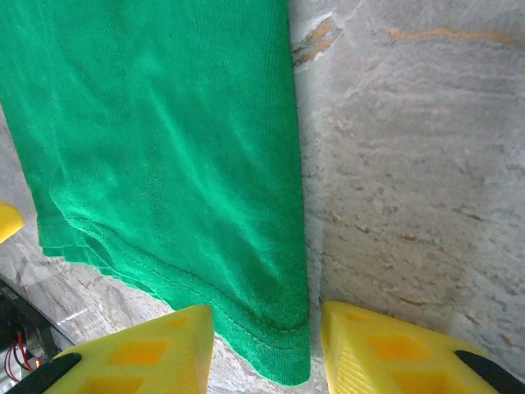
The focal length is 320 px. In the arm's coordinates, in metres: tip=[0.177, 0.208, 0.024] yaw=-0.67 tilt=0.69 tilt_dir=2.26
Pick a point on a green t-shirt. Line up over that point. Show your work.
Green t-shirt: at (164, 156)
Where the gripper would land: (267, 318)
Offset right in the image ~ -0.045 m
Offset up in the image ~ 0.044 m
Image right, in the arm's axes = (cos(yaw), sin(yaw)) = (cos(-0.67), sin(-0.67)) = (0.784, -0.621)
Image up, in the arm's axes = (-sin(yaw), cos(yaw)) = (0.621, 0.784)
Move = offset right * image right + offset up * image up = -0.045 * (0.784, -0.621) + 0.044 * (0.621, 0.784) = (-0.008, 0.062) m
Goal = tip + move = (0.177, 0.208) + (-0.008, 0.062) = (0.169, 0.270) m
Distance to move = sqrt((-0.008)**2 + 0.062**2) = 0.063 m
Lined up before moving (within 0.02 m)? 0.063 >= 0.02, so no
